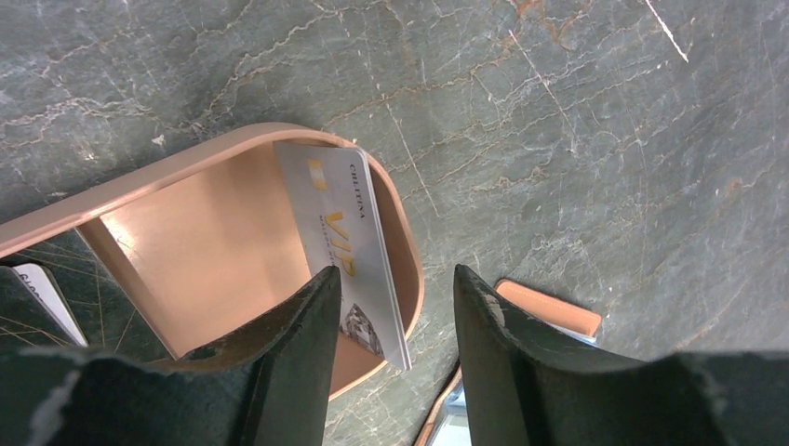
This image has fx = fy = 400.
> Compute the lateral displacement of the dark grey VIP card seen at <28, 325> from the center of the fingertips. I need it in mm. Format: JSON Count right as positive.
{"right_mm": -114}
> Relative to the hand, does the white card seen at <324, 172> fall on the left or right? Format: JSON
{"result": "left"}
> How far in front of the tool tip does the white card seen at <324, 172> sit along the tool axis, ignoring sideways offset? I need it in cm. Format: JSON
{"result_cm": 1.8}
